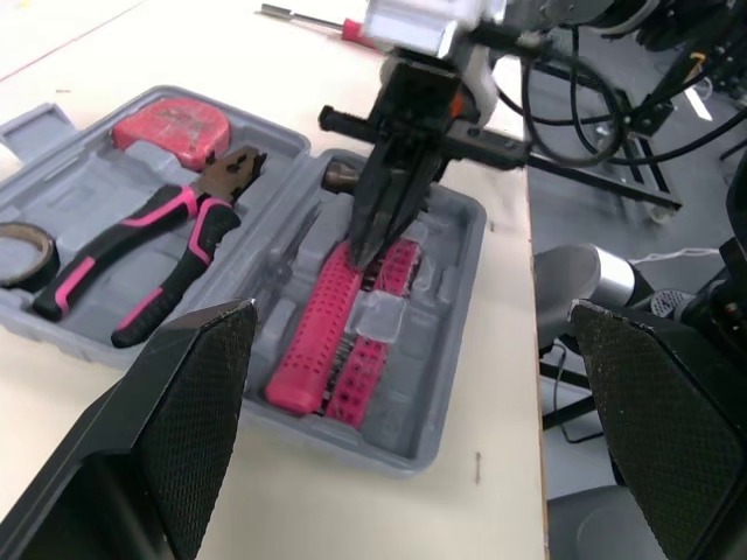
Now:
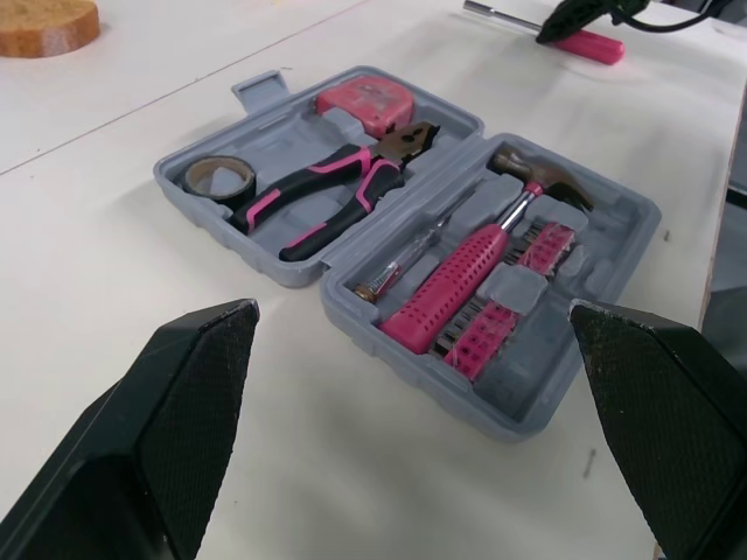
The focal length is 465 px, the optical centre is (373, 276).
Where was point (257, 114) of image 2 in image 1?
[38, 162]
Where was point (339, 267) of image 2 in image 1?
hidden
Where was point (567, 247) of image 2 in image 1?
[416, 261]
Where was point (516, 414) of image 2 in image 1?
[409, 452]
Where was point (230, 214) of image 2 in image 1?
[31, 300]
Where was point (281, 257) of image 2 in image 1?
[115, 342]
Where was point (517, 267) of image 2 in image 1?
[375, 293]
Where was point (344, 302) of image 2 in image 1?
hidden
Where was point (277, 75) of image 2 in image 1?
[53, 109]
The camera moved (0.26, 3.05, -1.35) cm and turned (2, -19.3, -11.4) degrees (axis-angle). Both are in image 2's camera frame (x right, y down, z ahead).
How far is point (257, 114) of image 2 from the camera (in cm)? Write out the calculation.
Same point in image 1: (38, 162)
Lens distortion: small
With the camera's turn undone = (38, 162) rotated by (-2, 19.3, 11.4) degrees = (258, 155)
Shift in y = 155 − 114 = 41 px
Pixels from centre = 155 − 276 = -121 px
Depth = (focal length × move down − pixels from centre × move ahead) ÷ shift = (465 × 3.05 − (-121) × (-1.35)) ÷ 41 = (1418.25 − 163.35) ÷ 41 = 1254.9 ÷ 41 = 30.6 cm
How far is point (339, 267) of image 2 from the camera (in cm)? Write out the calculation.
Same point in image 1: hidden, so can't triangulate
Depth by eye ≈ 23.4 cm
